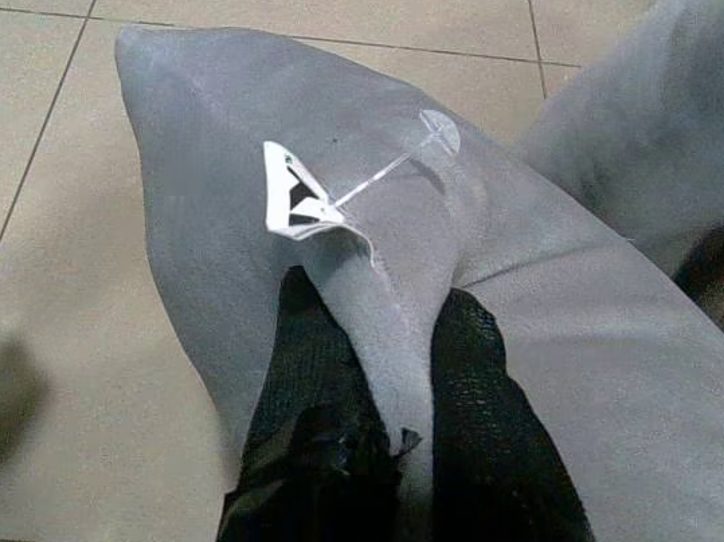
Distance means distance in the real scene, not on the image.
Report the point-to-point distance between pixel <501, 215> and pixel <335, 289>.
Close to 6.8 cm.

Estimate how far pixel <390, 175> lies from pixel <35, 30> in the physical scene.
About 78.6 cm apart.

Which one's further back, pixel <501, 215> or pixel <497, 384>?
Looks like pixel <501, 215>.

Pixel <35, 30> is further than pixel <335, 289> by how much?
My estimate is 61.6 cm.

